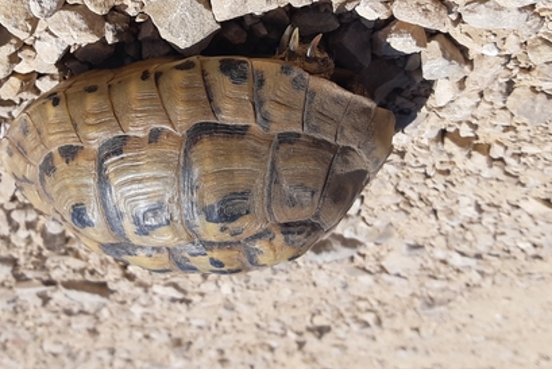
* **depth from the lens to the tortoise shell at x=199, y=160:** 465 mm
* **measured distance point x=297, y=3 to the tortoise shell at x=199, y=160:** 95 mm
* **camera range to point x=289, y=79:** 477 mm
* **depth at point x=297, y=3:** 488 mm
